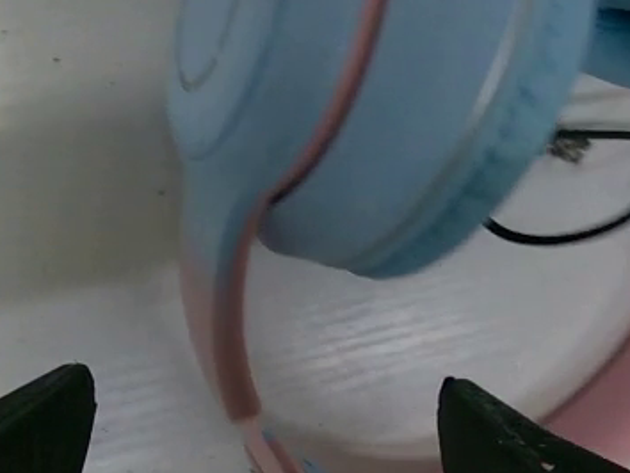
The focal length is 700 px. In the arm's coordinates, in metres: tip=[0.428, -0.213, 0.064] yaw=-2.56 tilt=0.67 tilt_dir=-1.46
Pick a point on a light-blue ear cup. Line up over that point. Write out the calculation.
Light-blue ear cup: at (486, 34)
Spot straight below the gripper: (261, 386)
Gap right in the picture ≈ 0.023 m
Gap up in the picture ≈ 0.069 m
Picture right, in the arm's axes = (cos(yaw), sin(yaw)) = (cos(-2.56), sin(-2.56)) = (-0.836, -0.549)
Picture up, in the arm's axes = (-sin(yaw), cos(yaw)) = (0.549, -0.836)
Move = gap right * picture right + gap up * picture up = 0.023 * (-0.836, -0.549) + 0.069 * (0.549, -0.836) = (0.019, -0.070) m
Goal = tip + move = (0.428, -0.213) + (0.019, -0.070) = (0.447, -0.283) m
Distance to move = sqrt(0.019^2 + (-0.070)^2) = 0.073 m
Already lined up (within 0.02 m)? 0.073 >= 0.02, so no
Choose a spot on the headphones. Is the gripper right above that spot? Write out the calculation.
Headphones: at (387, 34)
Spot straight below the gripper: (261, 386)
Gap right in the picture ≈ 0.010 m
Gap up in the picture ≈ 0.069 m
Picture right, in the arm's axes = (cos(yaw), sin(yaw)) = (cos(-2.56), sin(-2.56)) = (-0.836, -0.549)
Picture up, in the arm's axes = (-sin(yaw), cos(yaw)) = (0.549, -0.836)
Move = gap right * picture right + gap up * picture up = 0.010 * (-0.836, -0.549) + 0.069 * (0.549, -0.836) = (0.030, -0.063) m
Goal = tip + move = (0.428, -0.213) + (0.030, -0.063) = (0.458, -0.276) m
Distance to move = sqrt(0.030^2 + (-0.063)^2) = 0.070 m
Lined up (within 0.02 m)? 0.070 >= 0.02, so no
